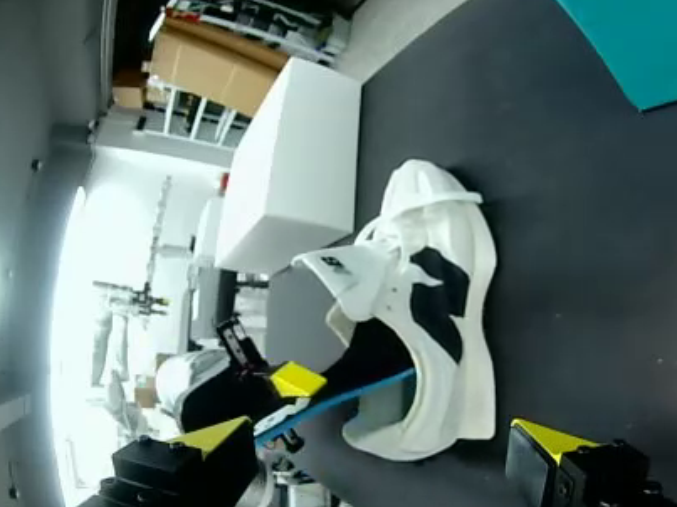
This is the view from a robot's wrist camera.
I'd like the distance from the camera to the shoe located at 424,326. Use millimeters. 258 mm.
Tell me the distance from the viewpoint to point 588,328. Use millimeters. 205 mm.
Which of these two is further from the camera: point 229,109, point 220,69? Point 229,109.
I need the actual distance from point 296,205 to the shoe located at 424,326, not the on-screen one. Use millimeters. 288 mm.
what is distance of point 573,319 to the camera
Use millimeters. 218 mm.
Checking: how far is point 296,205 from my camera right now? Use millimeters. 489 mm.
Could you estimate how far point 467,286 is from the camera? Use millimeters. 286 mm.
What's the 3D distance point 588,328 to point 220,69? Use millimeters. 3557 mm.
